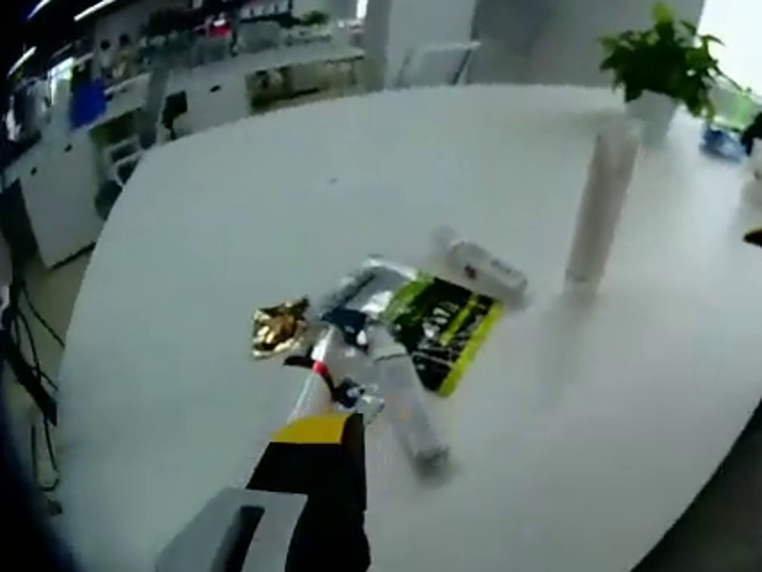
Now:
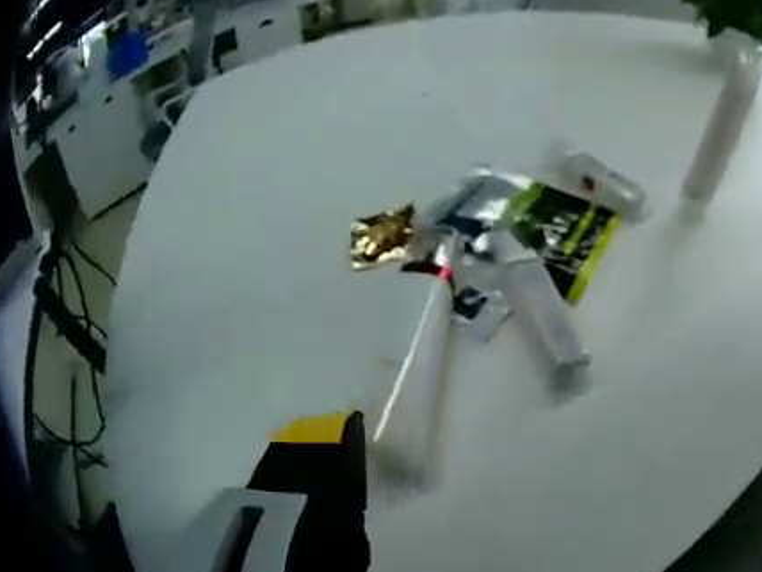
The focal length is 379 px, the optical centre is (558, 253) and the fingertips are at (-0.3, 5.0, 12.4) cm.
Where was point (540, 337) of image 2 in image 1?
[403, 429]
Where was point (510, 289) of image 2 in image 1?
[381, 383]
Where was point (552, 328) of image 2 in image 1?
[412, 422]
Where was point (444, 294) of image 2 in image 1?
[319, 387]
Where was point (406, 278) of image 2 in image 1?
[287, 371]
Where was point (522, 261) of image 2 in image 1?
[386, 357]
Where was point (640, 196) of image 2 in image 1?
[521, 284]
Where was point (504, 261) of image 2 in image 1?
[374, 356]
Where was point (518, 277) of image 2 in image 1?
[385, 372]
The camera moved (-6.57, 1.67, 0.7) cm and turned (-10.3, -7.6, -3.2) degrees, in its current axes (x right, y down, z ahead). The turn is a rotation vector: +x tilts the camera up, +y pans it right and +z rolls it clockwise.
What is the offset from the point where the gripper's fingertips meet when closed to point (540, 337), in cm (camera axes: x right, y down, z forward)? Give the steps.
Match in image 1: (403, 429)
Lens distortion: too large to triangulate
Depth ≈ 23.3 cm
Right of the camera = (x - centre x) · depth / focal length = (540 - 558) · 23.3 / 379 = -1.1 cm
Down from the camera = (y - centre y) · depth / focal length = (337 - 253) · 23.3 / 379 = 5.2 cm
Offset = (right, down, depth) - fingertips = (-1.1, 5.2, 23.3) - (-0.3, 5.0, 12.4) = (-0.8, 0.2, 10.9) cm
Would the fingertips close on that exact spot? no
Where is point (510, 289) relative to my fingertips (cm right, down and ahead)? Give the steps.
Match in image 1: (381, 383)
Lens distortion: too large to triangulate
Depth ≈ 25.8 cm
Right of the camera = (x - centre x) · depth / focal length = (510 - 558) · 25.8 / 379 = -3.3 cm
Down from the camera = (y - centre y) · depth / focal length = (289 - 253) · 25.8 / 379 = 2.5 cm
Offset = (right, down, depth) - fingertips = (-3.3, 2.5, 25.8) - (-0.3, 5.0, 12.4) = (-3.0, -2.5, 13.4) cm
Would the fingertips close on that exact spot? no
